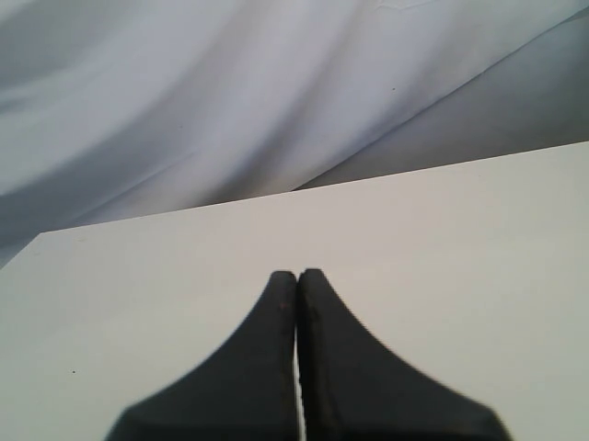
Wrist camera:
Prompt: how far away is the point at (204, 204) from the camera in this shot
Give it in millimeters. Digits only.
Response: 993

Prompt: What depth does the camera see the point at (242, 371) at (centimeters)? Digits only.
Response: 6.9

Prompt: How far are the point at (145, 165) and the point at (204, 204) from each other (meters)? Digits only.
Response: 0.149

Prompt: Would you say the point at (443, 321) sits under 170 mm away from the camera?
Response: no

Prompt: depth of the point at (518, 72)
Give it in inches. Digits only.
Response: 35.8

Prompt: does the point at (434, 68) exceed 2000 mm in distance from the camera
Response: no

